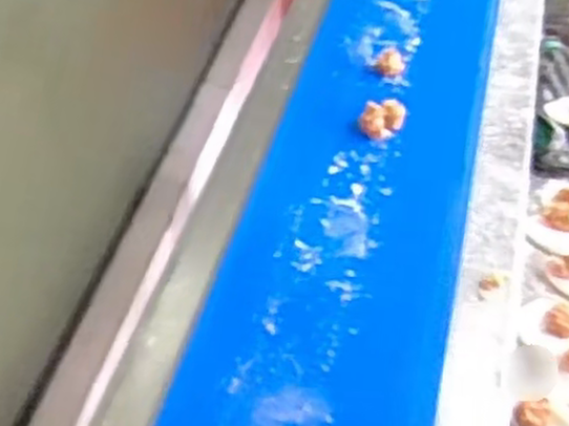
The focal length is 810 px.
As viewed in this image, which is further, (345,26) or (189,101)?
(189,101)

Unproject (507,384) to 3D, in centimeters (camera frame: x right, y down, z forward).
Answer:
(16.1, 12.4, 58.2)

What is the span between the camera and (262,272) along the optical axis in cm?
64.5

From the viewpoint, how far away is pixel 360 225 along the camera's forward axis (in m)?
0.679

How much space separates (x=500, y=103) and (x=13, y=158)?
0.488 metres

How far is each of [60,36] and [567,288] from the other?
0.572 metres

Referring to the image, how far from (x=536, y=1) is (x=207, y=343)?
564 millimetres

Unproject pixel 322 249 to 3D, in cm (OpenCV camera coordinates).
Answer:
(3.1, 3.0, 66.4)

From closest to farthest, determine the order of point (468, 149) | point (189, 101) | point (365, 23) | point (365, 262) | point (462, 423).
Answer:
point (462, 423), point (365, 262), point (468, 149), point (365, 23), point (189, 101)

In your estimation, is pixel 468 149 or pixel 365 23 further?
pixel 365 23

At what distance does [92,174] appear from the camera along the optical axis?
996 millimetres

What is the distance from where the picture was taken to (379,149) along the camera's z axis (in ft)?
2.429

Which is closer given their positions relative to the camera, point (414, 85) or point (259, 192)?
point (259, 192)

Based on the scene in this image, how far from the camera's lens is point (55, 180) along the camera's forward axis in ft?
3.019

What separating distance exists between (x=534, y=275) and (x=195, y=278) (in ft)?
0.957

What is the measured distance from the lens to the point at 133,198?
1185 millimetres

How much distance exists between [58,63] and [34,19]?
0.229ft

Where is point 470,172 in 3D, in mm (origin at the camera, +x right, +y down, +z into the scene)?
(164, -35, 718)

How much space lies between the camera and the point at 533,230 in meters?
0.725

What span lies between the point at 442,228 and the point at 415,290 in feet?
0.236

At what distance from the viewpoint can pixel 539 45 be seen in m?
0.849

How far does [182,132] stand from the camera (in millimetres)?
1314

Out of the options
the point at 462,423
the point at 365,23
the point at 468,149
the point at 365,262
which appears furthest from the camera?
the point at 365,23
